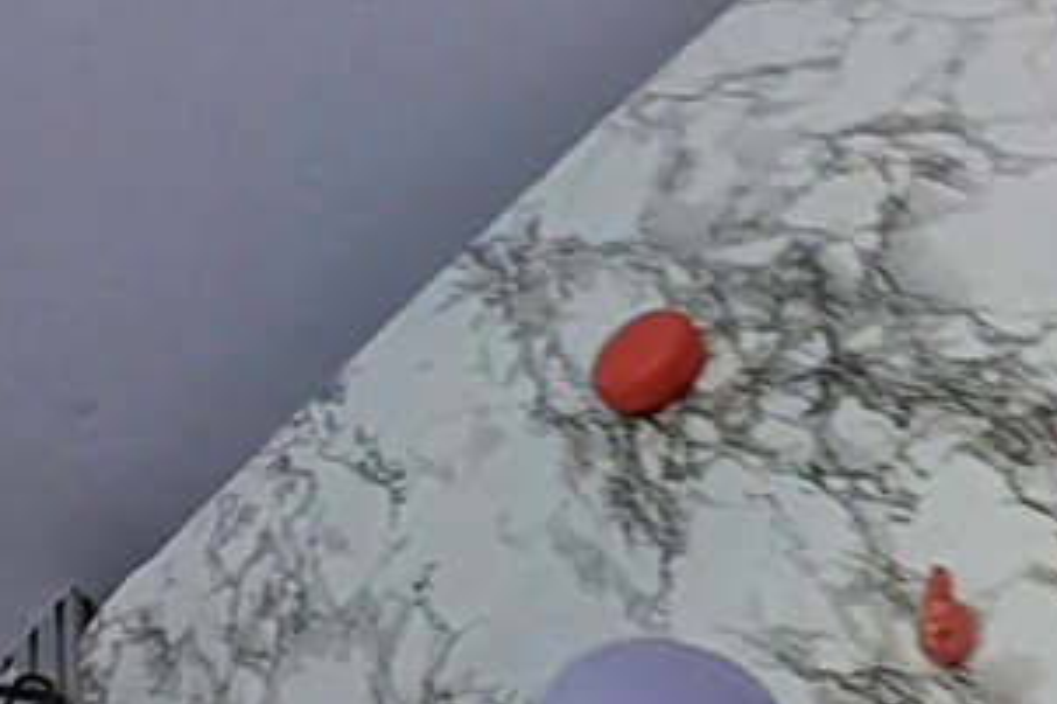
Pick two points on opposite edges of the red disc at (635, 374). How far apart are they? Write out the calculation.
Real span ~ 4.8 cm
Opposite edges: (603, 401), (696, 326)
Apparent span = sqrt((696 - 603)**2 + (401 - 326)**2) = 119 px
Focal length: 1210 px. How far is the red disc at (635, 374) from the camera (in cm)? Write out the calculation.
Depth = focal length * real span / apparent span = 1210 * 4.8 / 119 = 48.8 cm
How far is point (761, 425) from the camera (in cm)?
43.8
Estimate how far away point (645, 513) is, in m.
0.444
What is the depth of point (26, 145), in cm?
65.4
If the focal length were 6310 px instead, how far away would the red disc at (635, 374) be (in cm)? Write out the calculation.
Depth = focal length * real span / apparent span = 6310 * 4.8 / 119 = 254.5 cm
